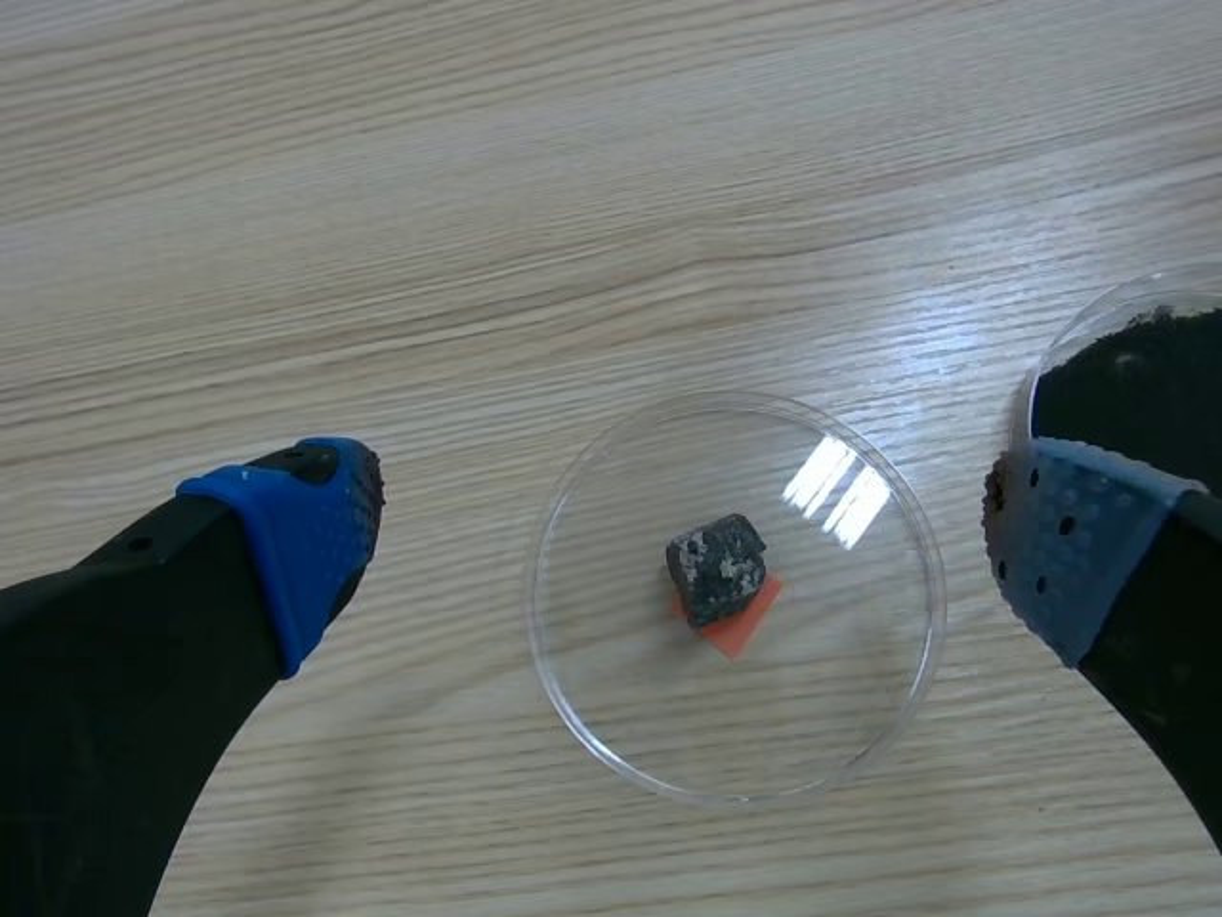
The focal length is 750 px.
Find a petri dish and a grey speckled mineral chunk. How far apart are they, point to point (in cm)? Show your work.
Petri dish: at (774, 725), depth: about 16.6 cm
Grey speckled mineral chunk: at (715, 562), depth: about 16.3 cm
Difference across the image: about 3.9 cm
Depth difference = 16.6 - 16.3 = 0.3 cm
Total distance = sqrt(difference across the image^2 + depth difference^2) = sqrt(3.9^2 + 0.3^2) = 3.9 cm
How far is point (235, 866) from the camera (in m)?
0.170
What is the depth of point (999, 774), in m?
0.157
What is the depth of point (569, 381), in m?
0.197
